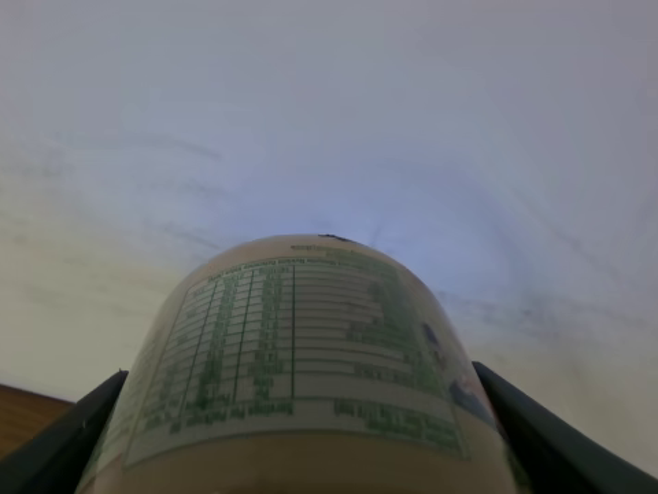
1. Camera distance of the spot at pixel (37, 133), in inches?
6.3 inches
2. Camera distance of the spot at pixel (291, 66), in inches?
5.6 inches
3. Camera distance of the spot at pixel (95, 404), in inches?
2.9 inches
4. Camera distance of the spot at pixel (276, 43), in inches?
5.5 inches
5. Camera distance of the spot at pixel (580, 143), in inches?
5.9 inches
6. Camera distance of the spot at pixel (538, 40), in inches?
5.4 inches
